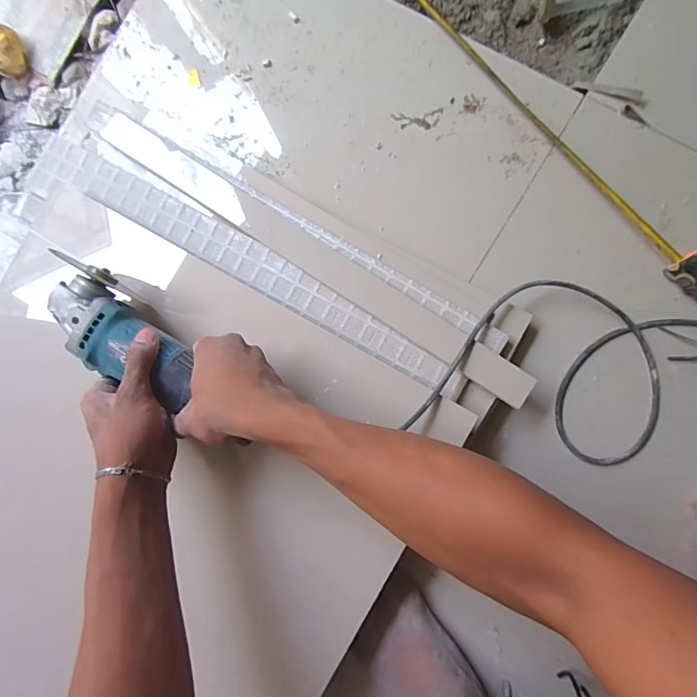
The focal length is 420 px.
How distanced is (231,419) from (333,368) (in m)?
0.150

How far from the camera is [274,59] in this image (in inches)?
22.28

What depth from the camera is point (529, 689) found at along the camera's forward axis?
1.630 feet

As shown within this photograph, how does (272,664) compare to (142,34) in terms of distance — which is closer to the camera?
(272,664)

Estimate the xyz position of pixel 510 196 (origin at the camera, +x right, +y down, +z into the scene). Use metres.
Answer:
(0.201, -0.189, 0.528)

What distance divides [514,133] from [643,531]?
1.602 ft

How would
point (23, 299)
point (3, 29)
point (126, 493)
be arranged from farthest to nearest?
point (3, 29)
point (23, 299)
point (126, 493)

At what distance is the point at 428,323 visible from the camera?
0.481 metres

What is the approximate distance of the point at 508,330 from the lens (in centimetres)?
49.5

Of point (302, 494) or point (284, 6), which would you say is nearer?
point (302, 494)

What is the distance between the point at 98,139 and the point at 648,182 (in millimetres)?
680

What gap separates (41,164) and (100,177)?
84 millimetres

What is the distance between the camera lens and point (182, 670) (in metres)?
0.339

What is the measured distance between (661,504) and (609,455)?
7.1 cm

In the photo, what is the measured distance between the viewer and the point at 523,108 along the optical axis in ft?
1.715

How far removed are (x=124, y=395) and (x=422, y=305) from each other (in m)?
0.319

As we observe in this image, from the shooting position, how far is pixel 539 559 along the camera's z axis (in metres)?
0.260

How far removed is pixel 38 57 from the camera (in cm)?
69.6

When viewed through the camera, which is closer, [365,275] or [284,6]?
[365,275]

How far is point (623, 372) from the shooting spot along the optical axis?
503 millimetres

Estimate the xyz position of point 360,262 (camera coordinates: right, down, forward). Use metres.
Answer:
(0.014, -0.101, 0.500)

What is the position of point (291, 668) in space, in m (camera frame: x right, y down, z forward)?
(-0.061, 0.342, 0.453)

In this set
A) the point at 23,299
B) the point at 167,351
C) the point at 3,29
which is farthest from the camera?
the point at 3,29
